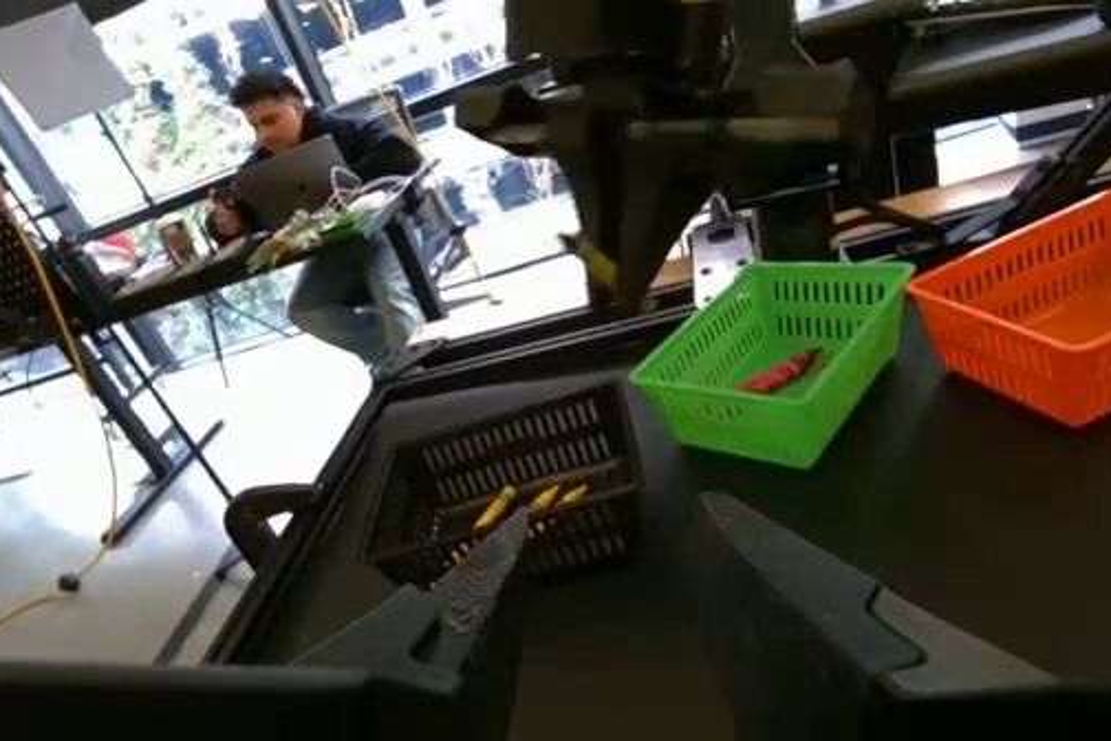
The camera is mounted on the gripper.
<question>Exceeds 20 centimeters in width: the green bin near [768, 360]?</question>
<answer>No.</answer>
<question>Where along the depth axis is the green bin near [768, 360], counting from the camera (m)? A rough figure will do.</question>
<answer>0.48 meters.</answer>
